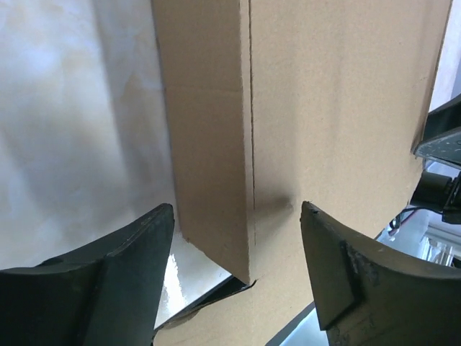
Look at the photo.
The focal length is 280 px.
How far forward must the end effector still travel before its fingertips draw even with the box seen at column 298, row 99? About 1.2 inches.
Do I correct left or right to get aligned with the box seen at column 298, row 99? It's right for the box seen at column 298, row 99.
